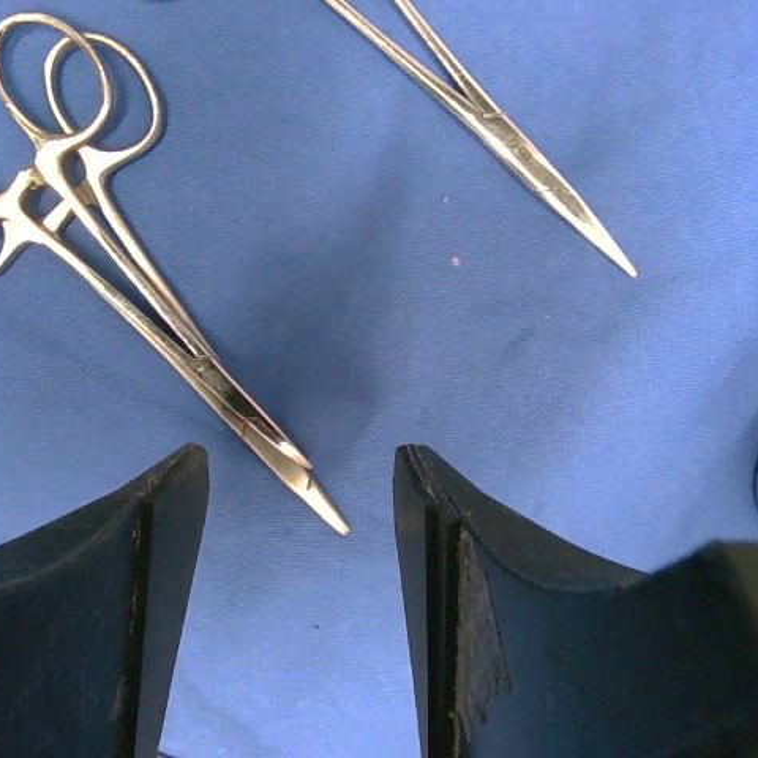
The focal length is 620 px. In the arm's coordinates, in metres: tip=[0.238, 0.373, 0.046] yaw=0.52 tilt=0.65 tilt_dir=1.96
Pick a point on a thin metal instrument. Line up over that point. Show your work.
Thin metal instrument: pixel (469, 101)
Going straight down, the gripper lands at: (293, 430)
Gap right in the picture ≈ 0.042 m
Gap up in the picture ≈ 0.083 m
Picture right, in the arm's axes = (cos(yaw), sin(yaw)) = (cos(0.52), sin(0.52)) = (0.868, 0.497)
Picture up, in the arm's axes = (-sin(yaw), cos(yaw)) = (-0.497, 0.868)
Move = gap right × picture right + gap up × picture up = 0.042 × (0.868, 0.497) + 0.083 × (-0.497, 0.868) = (-0.005, 0.093) m
Goal = tip + move = (0.238, 0.373) + (-0.005, 0.093) = (0.233, 0.466) m
Length of the move = √((-0.005)² + 0.093²) = 0.093 m
Lined up before moving (within 0.02 m)? 0.093 ≥ 0.02, so no
